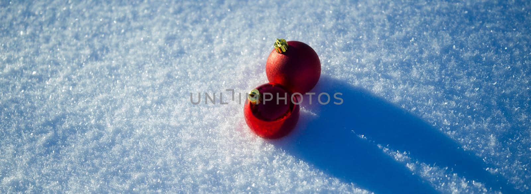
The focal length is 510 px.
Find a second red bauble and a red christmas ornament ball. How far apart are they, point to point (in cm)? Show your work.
Second red bauble: at (293, 66), depth ≈ 56.6 cm
Red christmas ornament ball: at (270, 111), depth ≈ 53.7 cm
Gap across the image ≈ 5.6 cm
Depth gap = 56.6 - 53.7 = 2.9 cm
Distance = √(gap across the image² + depth gap²) = √(5.6² + 2.9²) = 6.3 cm
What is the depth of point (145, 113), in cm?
62.8
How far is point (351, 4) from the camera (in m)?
0.716
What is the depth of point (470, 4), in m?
0.698
